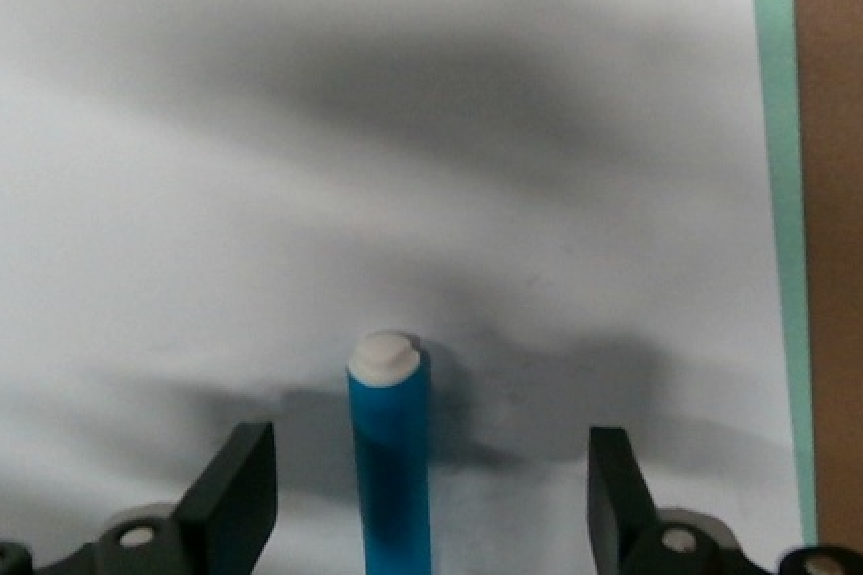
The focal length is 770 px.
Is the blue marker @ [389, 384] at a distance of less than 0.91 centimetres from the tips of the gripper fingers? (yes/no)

no

